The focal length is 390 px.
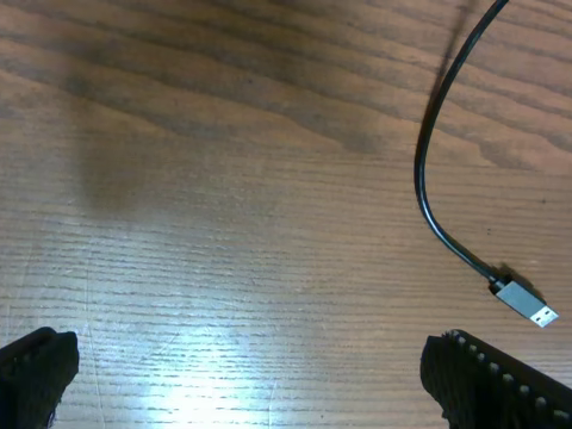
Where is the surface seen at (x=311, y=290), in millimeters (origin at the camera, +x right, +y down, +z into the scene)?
(13, 39, 201)

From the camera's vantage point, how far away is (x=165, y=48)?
0.17m

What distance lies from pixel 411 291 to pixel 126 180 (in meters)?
0.16

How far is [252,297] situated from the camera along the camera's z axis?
0.19 m

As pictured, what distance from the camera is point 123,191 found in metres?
0.17

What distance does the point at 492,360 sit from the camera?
0.08 m

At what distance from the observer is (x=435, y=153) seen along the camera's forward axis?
210 millimetres

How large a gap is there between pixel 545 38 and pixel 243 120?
170 millimetres

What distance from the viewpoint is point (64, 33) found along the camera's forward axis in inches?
6.03

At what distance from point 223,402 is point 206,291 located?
61 millimetres

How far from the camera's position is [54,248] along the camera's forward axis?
0.16 m

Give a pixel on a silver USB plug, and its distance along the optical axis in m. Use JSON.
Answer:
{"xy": [526, 303], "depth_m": 0.229}

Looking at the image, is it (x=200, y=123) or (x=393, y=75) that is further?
(x=393, y=75)

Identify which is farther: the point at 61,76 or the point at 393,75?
the point at 393,75

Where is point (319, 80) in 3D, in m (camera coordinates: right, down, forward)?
(0.016, -0.064, 0.187)

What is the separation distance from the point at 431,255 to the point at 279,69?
12.8 cm

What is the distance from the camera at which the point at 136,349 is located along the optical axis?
0.18m

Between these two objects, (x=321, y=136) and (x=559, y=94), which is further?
(x=559, y=94)
